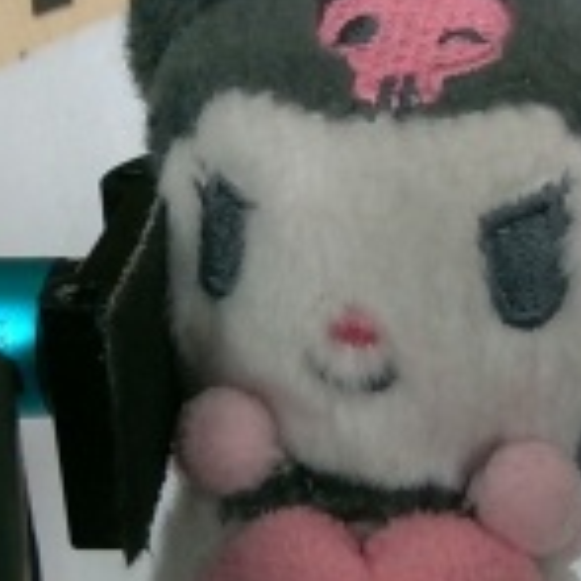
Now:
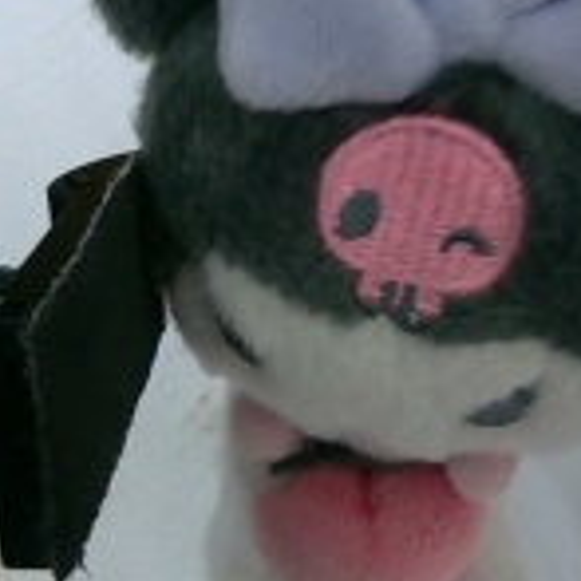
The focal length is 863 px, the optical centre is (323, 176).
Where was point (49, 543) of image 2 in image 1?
on the gripper
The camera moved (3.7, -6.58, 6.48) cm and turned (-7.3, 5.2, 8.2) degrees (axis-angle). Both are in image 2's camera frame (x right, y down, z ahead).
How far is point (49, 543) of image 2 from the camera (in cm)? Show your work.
Match in image 1: it moves with the camera, so can't triangulate
Estimated depth: about 7.3 cm
